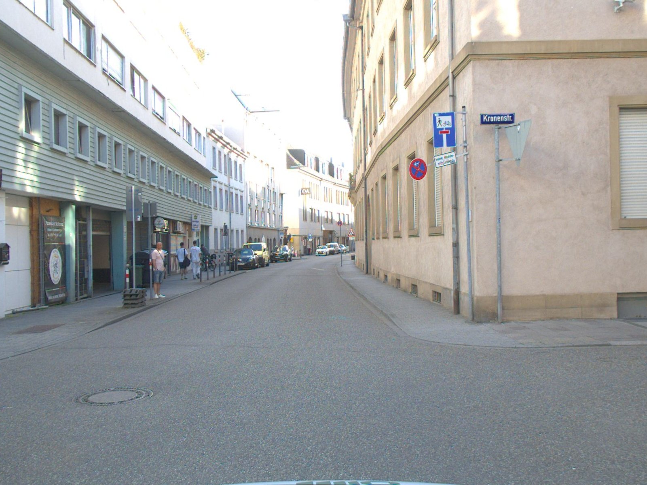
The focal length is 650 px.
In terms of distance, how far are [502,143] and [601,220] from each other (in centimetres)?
234

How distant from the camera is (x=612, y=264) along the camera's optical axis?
12.4 metres

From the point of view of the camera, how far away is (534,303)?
1231 centimetres

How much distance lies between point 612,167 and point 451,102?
321cm

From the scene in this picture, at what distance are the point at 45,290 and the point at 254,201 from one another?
49183mm

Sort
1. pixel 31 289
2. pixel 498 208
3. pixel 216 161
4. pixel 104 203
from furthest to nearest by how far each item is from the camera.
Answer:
pixel 216 161, pixel 104 203, pixel 31 289, pixel 498 208

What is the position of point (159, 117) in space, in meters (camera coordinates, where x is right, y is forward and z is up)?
(-8.38, 33.09, 6.09)

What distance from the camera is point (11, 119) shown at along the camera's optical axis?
15593mm

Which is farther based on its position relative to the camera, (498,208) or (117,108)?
(117,108)

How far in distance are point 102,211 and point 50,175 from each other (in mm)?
6753

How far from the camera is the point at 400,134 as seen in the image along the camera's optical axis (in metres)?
20.6

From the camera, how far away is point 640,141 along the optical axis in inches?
497

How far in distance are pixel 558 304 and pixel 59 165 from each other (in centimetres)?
1389

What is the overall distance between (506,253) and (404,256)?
8036 millimetres

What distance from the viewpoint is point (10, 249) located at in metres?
16.6

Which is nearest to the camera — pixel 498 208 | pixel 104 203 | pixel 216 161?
pixel 498 208

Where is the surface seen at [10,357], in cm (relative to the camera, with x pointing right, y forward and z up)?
(-470, 974, -164)

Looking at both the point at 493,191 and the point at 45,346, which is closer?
the point at 45,346

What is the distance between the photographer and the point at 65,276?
19795mm

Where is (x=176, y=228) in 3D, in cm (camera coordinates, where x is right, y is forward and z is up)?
(-818, 3610, 73)

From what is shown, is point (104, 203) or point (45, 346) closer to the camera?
point (45, 346)

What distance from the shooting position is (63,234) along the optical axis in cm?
1991

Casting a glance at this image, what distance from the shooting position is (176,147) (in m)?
36.8
